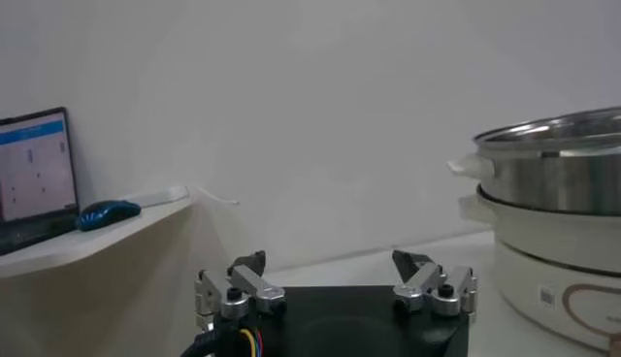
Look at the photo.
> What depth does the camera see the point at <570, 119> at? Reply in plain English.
It's 0.483 m away.
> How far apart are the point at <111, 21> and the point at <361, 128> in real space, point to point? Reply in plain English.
Around 0.582 m.
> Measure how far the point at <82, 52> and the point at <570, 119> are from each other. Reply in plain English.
Best guess: 0.940 m.
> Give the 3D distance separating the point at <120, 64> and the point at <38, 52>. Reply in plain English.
Around 0.193 m.
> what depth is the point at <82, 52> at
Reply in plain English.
I'd estimate 0.690 m.
